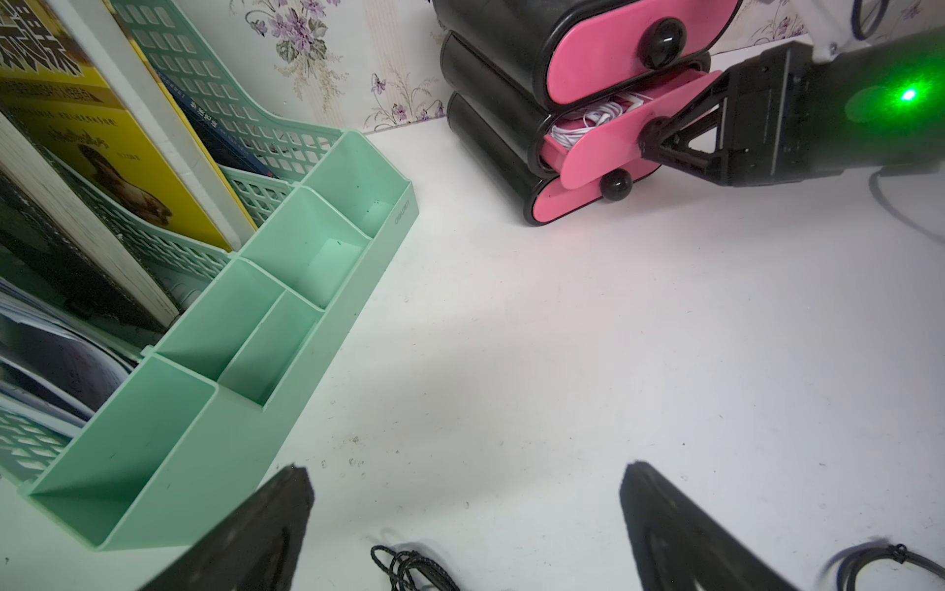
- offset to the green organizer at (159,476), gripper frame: 163 mm to the left / 73 mm down / 53 mm forward
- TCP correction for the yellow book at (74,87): 278 mm to the left / 103 mm up
